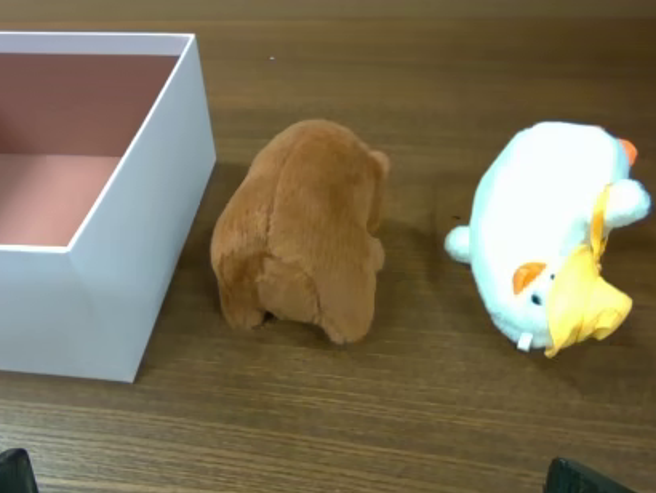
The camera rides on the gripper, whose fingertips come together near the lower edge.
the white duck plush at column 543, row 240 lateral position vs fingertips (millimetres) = right: 114
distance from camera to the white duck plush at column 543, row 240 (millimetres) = 243
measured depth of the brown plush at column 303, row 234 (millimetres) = 226
